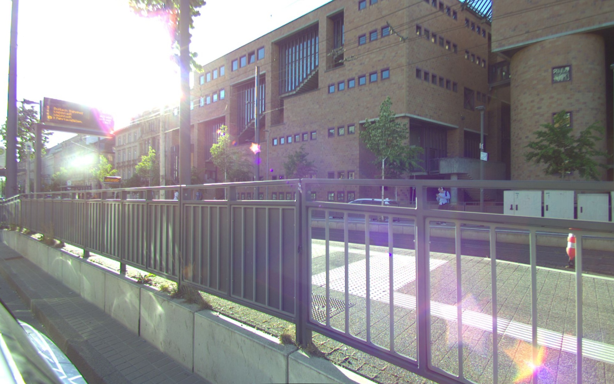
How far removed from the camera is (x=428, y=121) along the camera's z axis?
96.5 feet

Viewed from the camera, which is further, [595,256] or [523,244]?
[523,244]

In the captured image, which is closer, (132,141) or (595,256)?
(595,256)

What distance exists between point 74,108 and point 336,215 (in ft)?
40.1

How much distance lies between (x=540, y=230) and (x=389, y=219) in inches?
231

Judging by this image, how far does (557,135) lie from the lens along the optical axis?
18542 mm

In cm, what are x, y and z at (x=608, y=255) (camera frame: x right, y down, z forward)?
(728, 148, 760)

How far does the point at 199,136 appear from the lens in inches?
1981

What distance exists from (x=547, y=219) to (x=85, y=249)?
1345 centimetres

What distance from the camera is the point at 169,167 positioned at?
5578cm

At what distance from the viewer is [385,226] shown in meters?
12.2

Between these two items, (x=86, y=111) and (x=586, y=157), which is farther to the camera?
(x=586, y=157)

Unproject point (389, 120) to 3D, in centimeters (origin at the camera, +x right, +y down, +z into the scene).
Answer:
(396, -309, 1437)

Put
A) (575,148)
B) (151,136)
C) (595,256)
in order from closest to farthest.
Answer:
(595,256) < (575,148) < (151,136)

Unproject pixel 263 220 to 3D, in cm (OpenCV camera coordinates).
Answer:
(-205, 151, 1675)

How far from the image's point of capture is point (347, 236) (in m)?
11.4

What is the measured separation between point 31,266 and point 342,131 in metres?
30.2

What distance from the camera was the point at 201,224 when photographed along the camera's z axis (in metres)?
17.3

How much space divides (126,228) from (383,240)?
26.7 ft

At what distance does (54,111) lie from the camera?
822 cm

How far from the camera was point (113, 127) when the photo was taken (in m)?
9.31

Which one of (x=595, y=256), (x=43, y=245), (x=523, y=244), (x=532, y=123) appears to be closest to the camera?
(x=43, y=245)

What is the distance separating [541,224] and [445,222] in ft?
10.5
